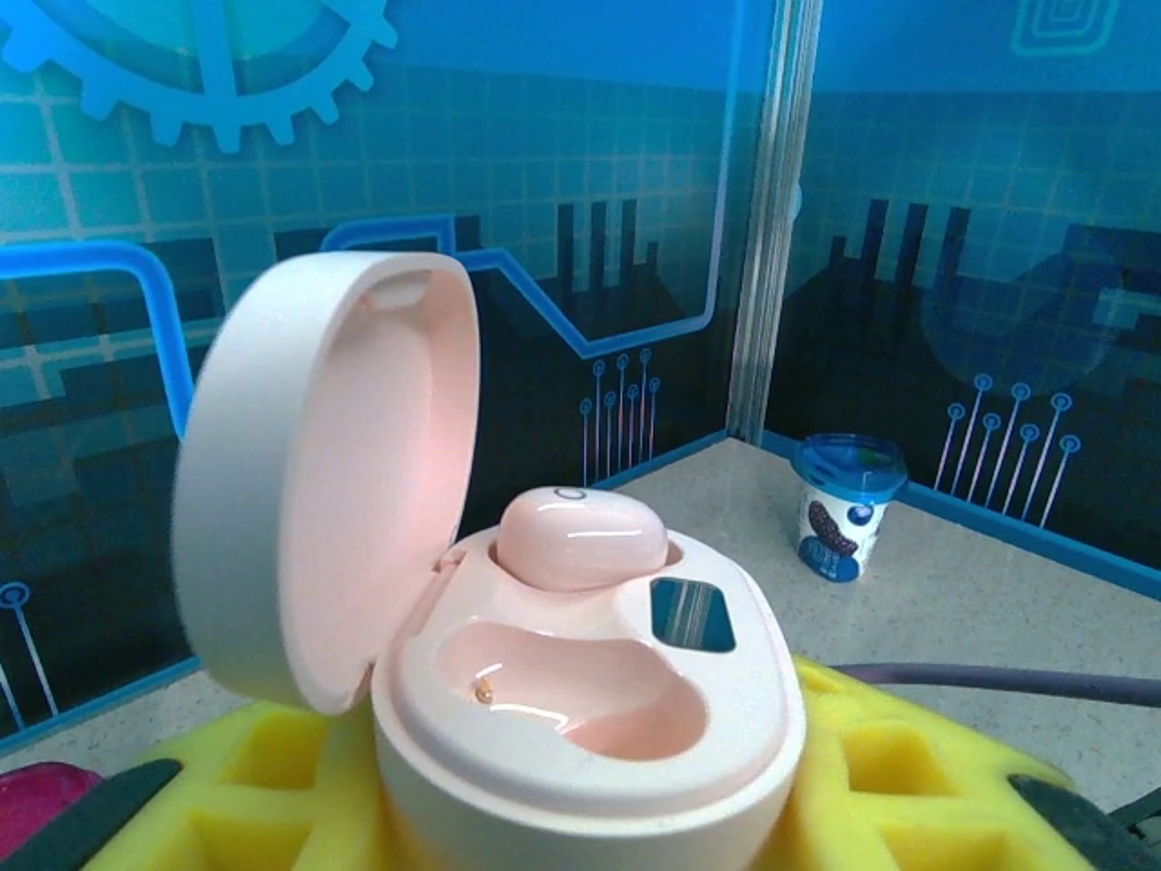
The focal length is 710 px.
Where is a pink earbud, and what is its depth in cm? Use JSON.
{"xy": [577, 539], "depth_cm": 8.1}
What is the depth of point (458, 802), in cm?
5.0
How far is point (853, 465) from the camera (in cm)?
59.5
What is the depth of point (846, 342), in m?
0.836
